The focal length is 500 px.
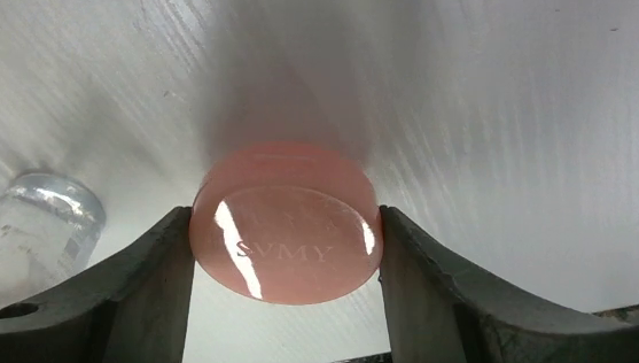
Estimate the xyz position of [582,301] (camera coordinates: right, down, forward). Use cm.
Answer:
(10.4, 4.7, 20.3)

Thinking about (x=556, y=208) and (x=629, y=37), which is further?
(x=556, y=208)

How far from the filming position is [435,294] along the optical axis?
8.9cm

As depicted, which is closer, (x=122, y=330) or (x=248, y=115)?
(x=122, y=330)

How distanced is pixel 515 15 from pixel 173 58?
0.090 meters

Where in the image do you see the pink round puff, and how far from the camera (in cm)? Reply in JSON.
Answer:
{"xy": [286, 254], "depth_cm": 13.6}

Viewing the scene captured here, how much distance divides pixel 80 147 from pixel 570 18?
0.146 metres

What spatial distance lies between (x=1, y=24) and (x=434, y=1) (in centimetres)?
11.5

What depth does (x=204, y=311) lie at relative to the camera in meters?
0.214

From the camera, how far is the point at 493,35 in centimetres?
12.8

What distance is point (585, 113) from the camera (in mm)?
144

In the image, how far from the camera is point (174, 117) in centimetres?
14.7

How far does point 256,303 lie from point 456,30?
13.5cm

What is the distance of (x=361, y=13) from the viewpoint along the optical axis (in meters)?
0.125

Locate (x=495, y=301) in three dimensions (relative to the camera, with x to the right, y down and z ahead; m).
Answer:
(0.028, 0.019, 0.080)

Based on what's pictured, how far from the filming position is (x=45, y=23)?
0.127 m

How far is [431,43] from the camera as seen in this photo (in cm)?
13.0

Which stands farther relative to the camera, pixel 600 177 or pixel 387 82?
pixel 600 177
